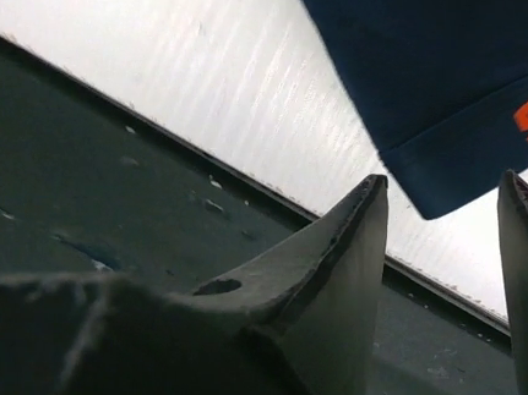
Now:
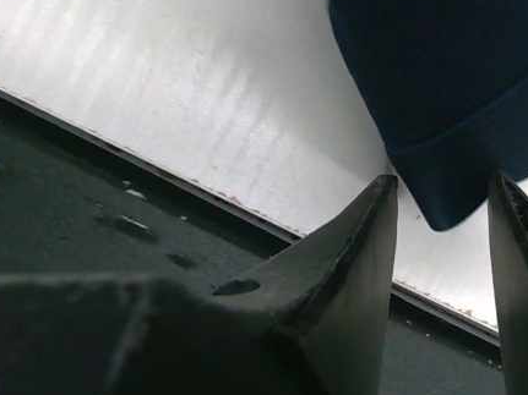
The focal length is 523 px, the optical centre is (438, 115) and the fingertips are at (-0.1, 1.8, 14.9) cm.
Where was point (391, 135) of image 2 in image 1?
[379, 141]
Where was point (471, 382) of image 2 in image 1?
[465, 351]
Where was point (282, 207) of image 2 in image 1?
[310, 195]
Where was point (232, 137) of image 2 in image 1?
[275, 144]
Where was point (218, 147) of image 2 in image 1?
[266, 150]
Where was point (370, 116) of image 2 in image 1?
[364, 126]
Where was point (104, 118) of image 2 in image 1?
[196, 130]
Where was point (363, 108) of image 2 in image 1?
[362, 123]
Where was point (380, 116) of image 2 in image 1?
[370, 126]
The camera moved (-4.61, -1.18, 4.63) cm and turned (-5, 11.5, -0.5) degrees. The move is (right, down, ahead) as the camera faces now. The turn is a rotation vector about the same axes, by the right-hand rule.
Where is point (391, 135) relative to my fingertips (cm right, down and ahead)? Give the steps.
Same point in image 1: (379, 141)
Lens distortion: small
Corrected for the turn = (379, 141) rotated by (5, -11.5, 0.5) degrees = (269, 94)
Parallax in x = 269 - 391 = -122 px
Pixels from centre = 269 - 438 = -169 px
Depth = (focal length * move right - pixels from centre * move ahead) / parallax = (523 * (-4.61) - (-169) * 4.63) / (-122) = (-2411.03 - (-782.47)) / (-122) = -1628.56 / (-122) = 13.3 cm
Right of the camera = (x - centre x) * depth / focal length = (391 - 438) * 13.3 / 523 = -1.2 cm
Down from the camera = (y - centre y) * depth / focal length = (135 - 115) * 13.3 / 523 = 0.5 cm
From the fingertips = (right, down, depth) - fingertips = (-1.2, 0.5, 13.3) - (-0.1, 1.8, 14.9) = (-1.1, -1.3, -1.6) cm
Between the fingers? no
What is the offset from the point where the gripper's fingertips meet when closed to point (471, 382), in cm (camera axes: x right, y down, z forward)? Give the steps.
Same point in image 1: (465, 351)
Lens distortion: small
Corrected for the turn = (465, 351) rotated by (5, -11.5, 0.5) degrees = (358, 300)
Parallax in x = 358 - 471 = -113 px
Pixels from centre = 358 - 438 = -80 px
Depth = (focal length * move right - pixels from centre * move ahead) / parallax = (523 * (-4.61) - (-80) * 4.63) / (-113) = (-2411.03 - (-370.4)) / (-113) = -2040.63 / (-113) = 18.1 cm
Right of the camera ~ 1.1 cm
Down from the camera ~ 9.4 cm
From the fingertips = (right, down, depth) - fingertips = (1.1, 9.4, 18.1) - (-0.1, 1.8, 14.9) = (1.2, 7.6, 3.2) cm
Between the fingers? no
